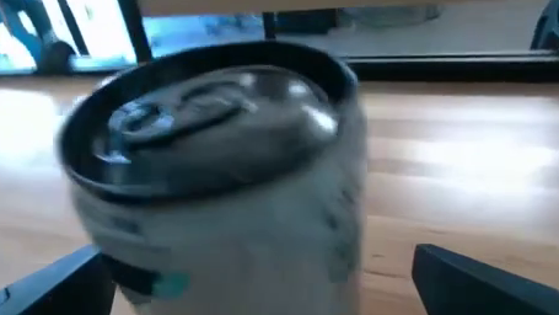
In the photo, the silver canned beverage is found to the left of the gripper.
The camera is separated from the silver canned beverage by 0.064 m.
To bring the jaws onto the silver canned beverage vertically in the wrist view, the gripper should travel 0.038 m up.
